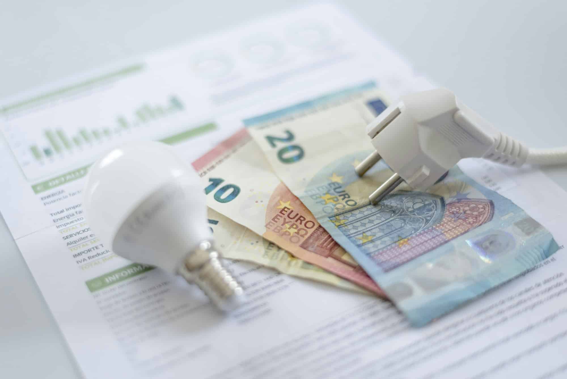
Could you estimate how far the euro banknote at column 405, row 221 is from the camera? I need it in cm. 30.7
Give an estimate of the distance between the light bulb metal screw base at column 212, row 277 and the orange euro banknote at column 271, row 207. I need it in cm. 4.9
What's the end-to-end length of the light bulb metal screw base? I need it in cm. 2.4
